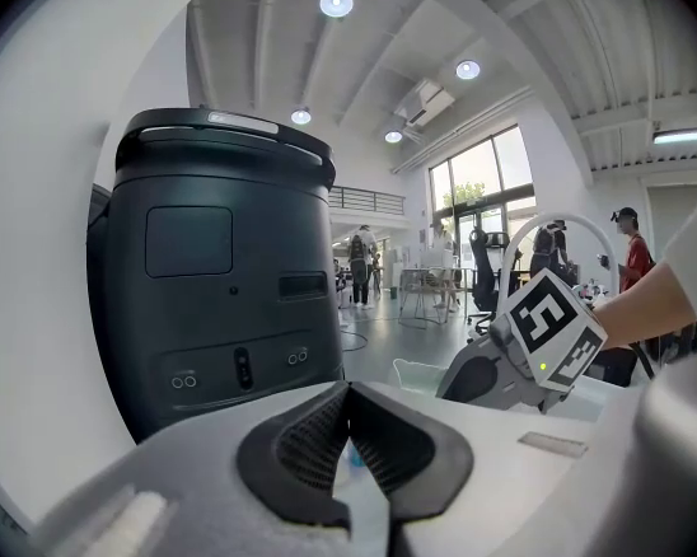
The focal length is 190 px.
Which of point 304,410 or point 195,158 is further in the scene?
point 195,158

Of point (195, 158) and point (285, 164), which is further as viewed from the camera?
point (285, 164)

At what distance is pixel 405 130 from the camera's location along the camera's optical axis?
16.134ft

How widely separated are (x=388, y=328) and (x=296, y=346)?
2.176 m

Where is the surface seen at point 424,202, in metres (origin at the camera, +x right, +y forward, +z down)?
(2.533, 6.045, -2.561)

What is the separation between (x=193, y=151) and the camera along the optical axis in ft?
0.864

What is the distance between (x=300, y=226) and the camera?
0.415 meters

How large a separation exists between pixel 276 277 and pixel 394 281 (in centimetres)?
529.2

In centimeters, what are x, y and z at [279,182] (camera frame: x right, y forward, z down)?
(-14.7, 37.7, -20.7)

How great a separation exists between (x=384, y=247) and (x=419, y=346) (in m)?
5.140

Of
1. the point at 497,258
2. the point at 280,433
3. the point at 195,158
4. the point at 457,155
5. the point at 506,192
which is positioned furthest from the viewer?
the point at 457,155

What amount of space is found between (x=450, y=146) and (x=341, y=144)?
3.328m

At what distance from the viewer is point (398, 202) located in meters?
6.715

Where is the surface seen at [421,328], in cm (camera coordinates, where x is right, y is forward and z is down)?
(94.8, 234.5, 64.3)

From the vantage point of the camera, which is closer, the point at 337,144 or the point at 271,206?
the point at 271,206

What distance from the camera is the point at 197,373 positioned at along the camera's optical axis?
272mm

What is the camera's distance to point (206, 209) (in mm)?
290

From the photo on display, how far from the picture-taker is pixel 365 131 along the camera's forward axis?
5.672 m

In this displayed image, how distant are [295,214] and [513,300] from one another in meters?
0.407

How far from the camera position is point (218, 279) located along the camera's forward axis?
30.4 cm

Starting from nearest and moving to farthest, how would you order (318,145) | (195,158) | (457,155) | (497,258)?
(195,158)
(318,145)
(497,258)
(457,155)

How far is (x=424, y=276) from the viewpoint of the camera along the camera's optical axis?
10.991ft

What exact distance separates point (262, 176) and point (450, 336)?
7.540 ft
